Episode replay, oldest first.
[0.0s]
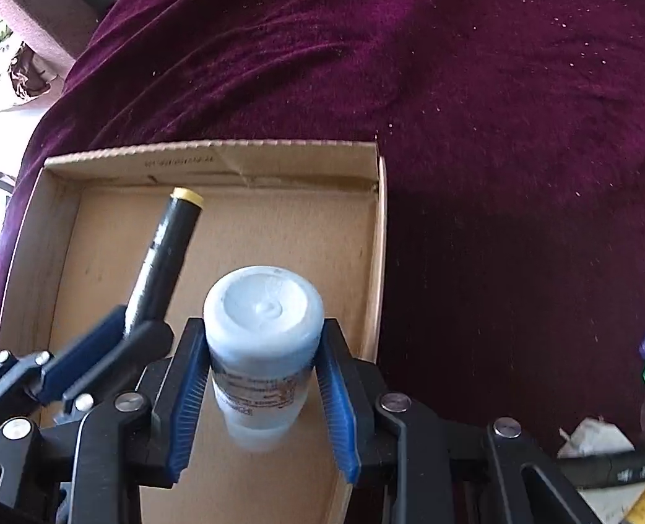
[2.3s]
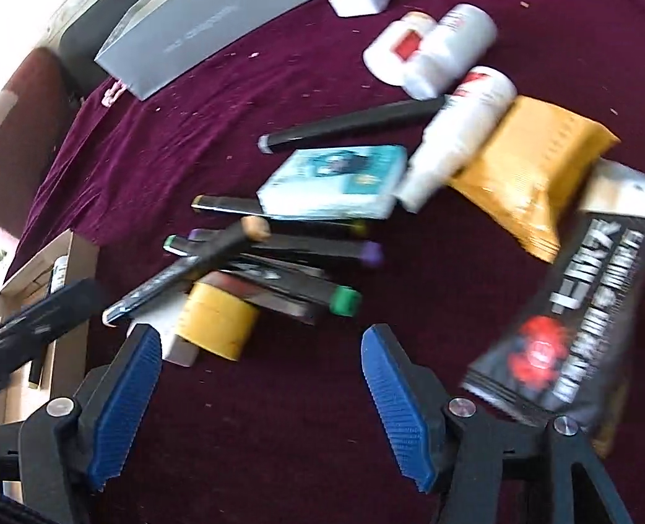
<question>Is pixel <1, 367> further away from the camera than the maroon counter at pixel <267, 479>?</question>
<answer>no</answer>
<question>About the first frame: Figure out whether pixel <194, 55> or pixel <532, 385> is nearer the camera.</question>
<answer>pixel <532, 385></answer>
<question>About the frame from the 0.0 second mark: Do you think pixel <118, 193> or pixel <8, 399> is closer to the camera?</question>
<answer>pixel <8, 399></answer>
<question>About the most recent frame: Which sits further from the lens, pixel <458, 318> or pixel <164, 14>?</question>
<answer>pixel <164, 14></answer>
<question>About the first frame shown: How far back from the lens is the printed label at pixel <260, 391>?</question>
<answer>10.3 cm</answer>
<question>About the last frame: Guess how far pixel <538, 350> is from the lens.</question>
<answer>12.5 cm</answer>
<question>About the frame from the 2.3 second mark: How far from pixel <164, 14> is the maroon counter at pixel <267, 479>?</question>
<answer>45.5 cm</answer>
